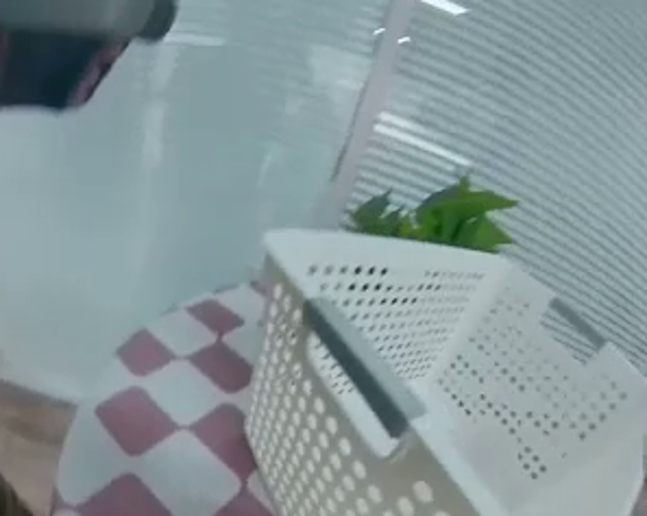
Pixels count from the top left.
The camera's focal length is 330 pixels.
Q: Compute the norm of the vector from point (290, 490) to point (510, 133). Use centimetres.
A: Approx. 70.1 cm
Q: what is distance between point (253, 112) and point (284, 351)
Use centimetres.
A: Approx. 54.1 cm
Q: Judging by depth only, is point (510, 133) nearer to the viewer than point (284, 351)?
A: No
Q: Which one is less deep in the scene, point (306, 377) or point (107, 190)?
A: Point (306, 377)
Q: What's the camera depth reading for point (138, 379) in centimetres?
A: Approx. 32.9 cm
